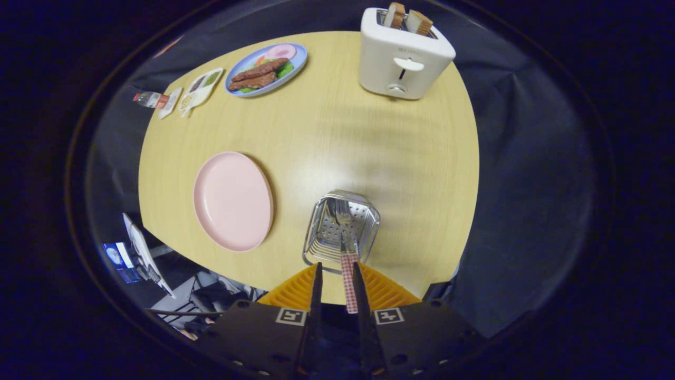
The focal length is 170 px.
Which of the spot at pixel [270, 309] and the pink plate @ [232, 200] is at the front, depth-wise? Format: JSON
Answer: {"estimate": "spot at pixel [270, 309]"}
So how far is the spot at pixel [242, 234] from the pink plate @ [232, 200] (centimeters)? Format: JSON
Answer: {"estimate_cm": 7.9}
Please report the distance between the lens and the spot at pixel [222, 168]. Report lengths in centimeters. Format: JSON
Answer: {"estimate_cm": 27.4}
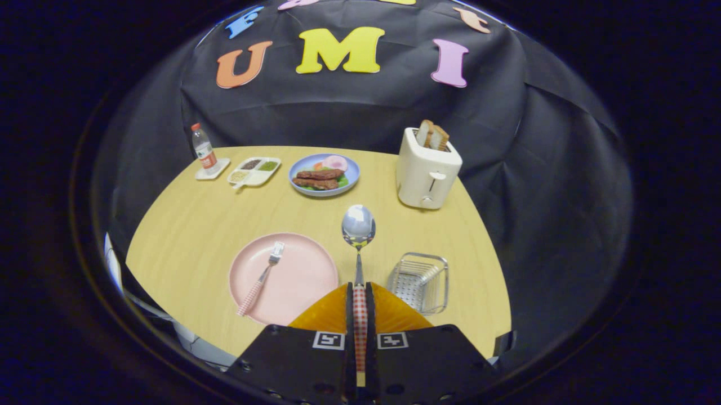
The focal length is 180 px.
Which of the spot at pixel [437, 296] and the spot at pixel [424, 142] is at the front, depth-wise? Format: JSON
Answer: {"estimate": "spot at pixel [437, 296]"}
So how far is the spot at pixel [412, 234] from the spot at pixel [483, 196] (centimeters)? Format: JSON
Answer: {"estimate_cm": 75.1}
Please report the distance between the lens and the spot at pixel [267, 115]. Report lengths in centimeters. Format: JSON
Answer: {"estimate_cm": 60.4}
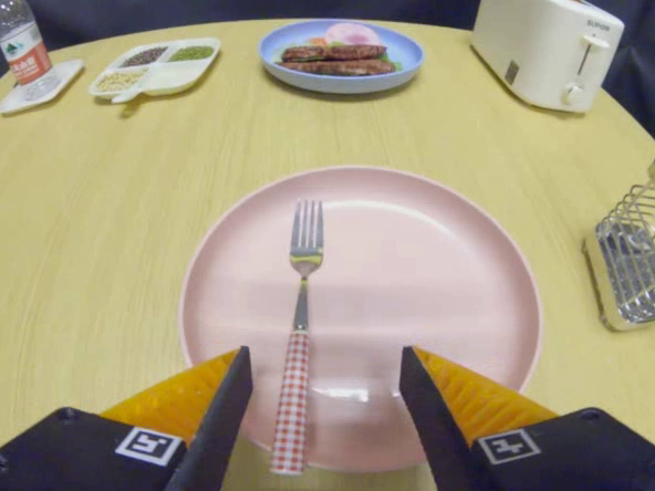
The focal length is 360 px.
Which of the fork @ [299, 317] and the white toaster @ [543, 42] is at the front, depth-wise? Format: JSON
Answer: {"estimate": "fork"}
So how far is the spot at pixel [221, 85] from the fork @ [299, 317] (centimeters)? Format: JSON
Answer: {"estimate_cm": 31.4}
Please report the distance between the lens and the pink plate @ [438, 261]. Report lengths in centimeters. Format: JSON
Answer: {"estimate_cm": 22.0}
